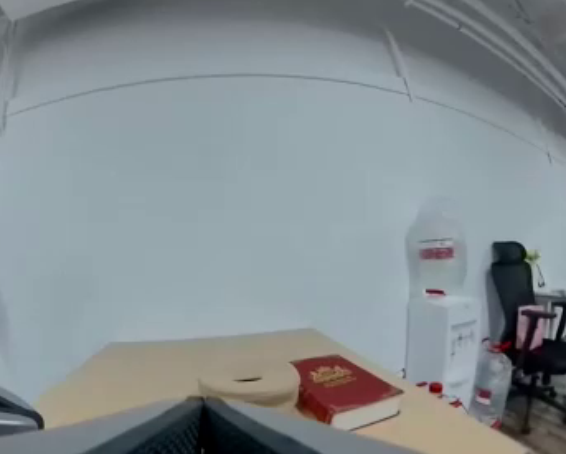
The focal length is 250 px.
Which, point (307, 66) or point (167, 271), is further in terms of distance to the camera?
point (307, 66)

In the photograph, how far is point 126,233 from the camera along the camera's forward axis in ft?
3.332

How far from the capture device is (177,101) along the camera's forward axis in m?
1.214

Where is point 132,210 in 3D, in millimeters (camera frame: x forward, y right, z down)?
(1045, -697, -103)

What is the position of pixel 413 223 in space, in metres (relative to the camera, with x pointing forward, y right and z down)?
(1.503, 0.770, -0.037)

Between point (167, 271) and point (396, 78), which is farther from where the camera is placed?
point (396, 78)

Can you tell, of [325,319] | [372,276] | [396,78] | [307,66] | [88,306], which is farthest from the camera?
[396,78]

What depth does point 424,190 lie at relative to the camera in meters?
1.588

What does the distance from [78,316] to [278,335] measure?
3.215ft

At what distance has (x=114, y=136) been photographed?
3.545 feet

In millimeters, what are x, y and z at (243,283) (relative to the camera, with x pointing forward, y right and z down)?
(1145, -179, 262)

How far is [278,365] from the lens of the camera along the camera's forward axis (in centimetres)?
52.1

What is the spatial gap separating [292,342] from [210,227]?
2.092ft

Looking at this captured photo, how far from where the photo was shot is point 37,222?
87.5cm

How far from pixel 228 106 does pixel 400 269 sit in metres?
1.283

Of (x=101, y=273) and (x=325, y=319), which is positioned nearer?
(x=101, y=273)

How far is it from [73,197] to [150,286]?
24.43 inches

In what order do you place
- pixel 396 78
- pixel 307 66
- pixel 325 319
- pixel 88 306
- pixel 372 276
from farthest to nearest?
pixel 396 78
pixel 307 66
pixel 372 276
pixel 325 319
pixel 88 306

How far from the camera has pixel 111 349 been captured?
79.9 centimetres

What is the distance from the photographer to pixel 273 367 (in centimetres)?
51.3

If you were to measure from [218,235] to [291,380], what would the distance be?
0.815m

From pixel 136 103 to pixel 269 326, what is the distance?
135.9cm

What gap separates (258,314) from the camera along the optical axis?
1141 mm
